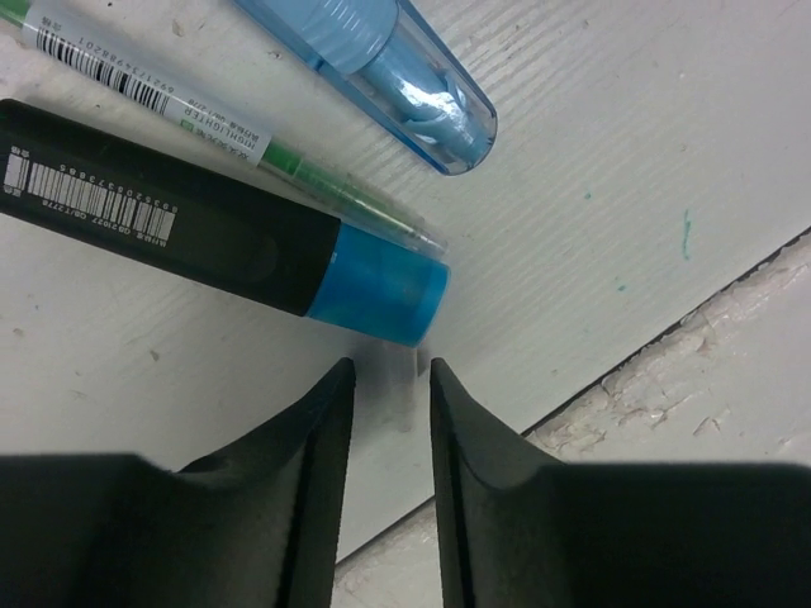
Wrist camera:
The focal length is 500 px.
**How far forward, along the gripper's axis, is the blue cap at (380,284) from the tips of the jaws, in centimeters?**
roughly 0.7 cm

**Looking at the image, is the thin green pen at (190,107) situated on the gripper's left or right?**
left

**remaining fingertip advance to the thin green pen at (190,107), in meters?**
roughly 0.024 m

